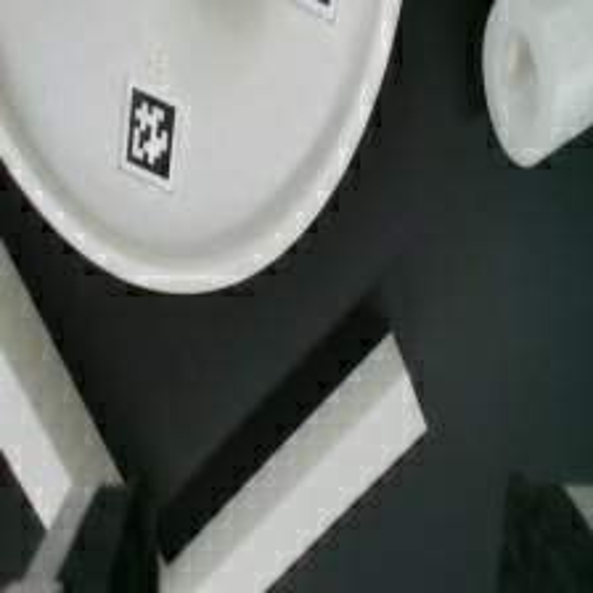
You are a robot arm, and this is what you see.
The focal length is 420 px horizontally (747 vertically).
the spot at <350, 419> depth from viewpoint:
206 millimeters
range to the spot at <263, 231>:
205 millimeters
camera depth of the spot at <223, 228>:
206 millimeters
depth to the spot at <22, 430>:
195 millimeters
the spot at <263, 231> to the spot at <255, 101> dist:
35 millimeters
distance camera to the spot at <255, 101>:
196 millimeters
farther target (the spot at <176, 451>, the spot at <520, 48>):
The spot at <176, 451>
